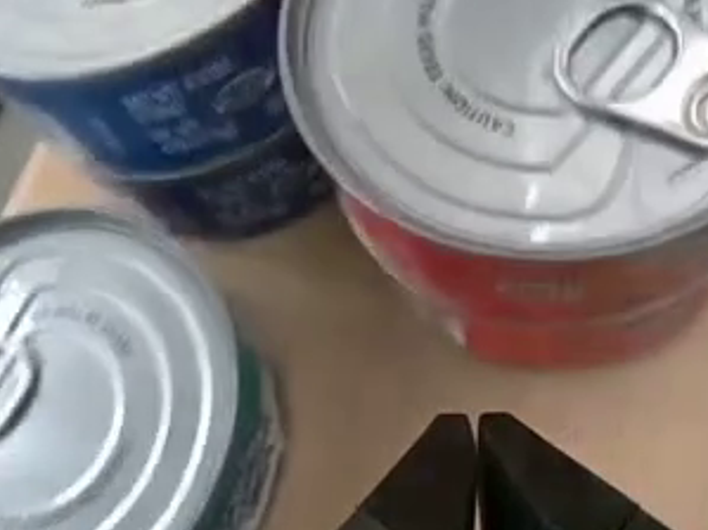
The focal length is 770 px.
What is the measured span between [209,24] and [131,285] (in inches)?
2.03

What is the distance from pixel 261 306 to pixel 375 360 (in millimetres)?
31

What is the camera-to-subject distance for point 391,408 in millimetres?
163

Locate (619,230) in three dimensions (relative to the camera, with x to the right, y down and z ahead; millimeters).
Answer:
(36, -5, 103)

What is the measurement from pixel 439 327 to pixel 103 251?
0.234ft

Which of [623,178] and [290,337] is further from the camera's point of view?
[290,337]

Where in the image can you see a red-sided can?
[564, 114]

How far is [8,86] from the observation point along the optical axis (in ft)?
0.457

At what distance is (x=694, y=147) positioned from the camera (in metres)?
0.105

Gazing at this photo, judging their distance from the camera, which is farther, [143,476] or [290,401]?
[290,401]

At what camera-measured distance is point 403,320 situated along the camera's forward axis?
6.73 inches

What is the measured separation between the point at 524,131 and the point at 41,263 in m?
0.101

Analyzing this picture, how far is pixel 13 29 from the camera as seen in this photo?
143 mm

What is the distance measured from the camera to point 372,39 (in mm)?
123

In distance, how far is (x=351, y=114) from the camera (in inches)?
4.63

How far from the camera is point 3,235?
0.162 metres

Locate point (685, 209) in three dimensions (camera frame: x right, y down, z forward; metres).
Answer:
(0.045, -0.008, 0.102)

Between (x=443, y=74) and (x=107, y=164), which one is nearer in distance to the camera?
(x=443, y=74)
